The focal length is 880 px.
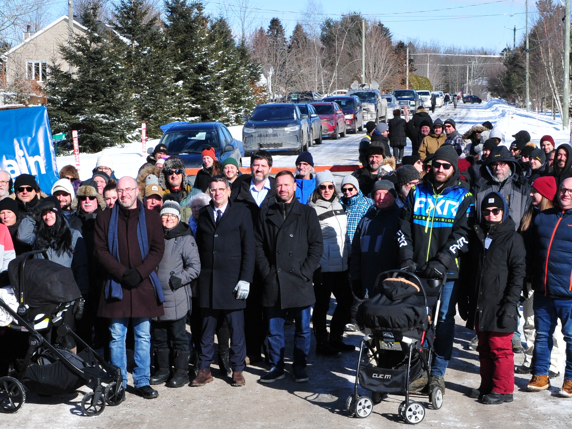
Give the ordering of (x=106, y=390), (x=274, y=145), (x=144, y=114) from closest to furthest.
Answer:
(x=106, y=390) → (x=274, y=145) → (x=144, y=114)

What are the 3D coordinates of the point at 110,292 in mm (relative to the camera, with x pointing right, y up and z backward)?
(-1572, -697, -7805)

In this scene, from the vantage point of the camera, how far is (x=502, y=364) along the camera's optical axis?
7.77 m

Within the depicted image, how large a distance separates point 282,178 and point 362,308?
1.64 meters

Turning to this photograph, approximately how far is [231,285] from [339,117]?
29.3 metres

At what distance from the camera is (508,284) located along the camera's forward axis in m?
7.64

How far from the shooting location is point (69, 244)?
26.7 ft

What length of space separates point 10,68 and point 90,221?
156ft

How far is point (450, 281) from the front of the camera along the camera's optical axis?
7.98 m

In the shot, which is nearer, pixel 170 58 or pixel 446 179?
pixel 446 179

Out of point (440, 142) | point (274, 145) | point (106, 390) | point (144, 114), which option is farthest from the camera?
point (144, 114)

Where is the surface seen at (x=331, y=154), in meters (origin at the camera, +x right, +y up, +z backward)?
(1.51, 2.01, -29.82)

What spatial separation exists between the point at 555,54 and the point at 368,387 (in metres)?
55.3

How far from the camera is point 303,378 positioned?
8525 mm

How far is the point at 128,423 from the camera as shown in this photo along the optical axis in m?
7.26

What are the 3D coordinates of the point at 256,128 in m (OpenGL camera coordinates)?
(-0.96, 2.77, -28.34)

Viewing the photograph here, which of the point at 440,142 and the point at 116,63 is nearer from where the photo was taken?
the point at 440,142

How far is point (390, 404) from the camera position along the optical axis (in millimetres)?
7876

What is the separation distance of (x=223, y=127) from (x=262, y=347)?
13.3m

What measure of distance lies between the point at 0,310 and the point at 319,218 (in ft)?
11.5

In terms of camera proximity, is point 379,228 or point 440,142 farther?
point 440,142

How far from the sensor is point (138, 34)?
36.0 m

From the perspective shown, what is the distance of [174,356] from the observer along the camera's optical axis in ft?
27.8
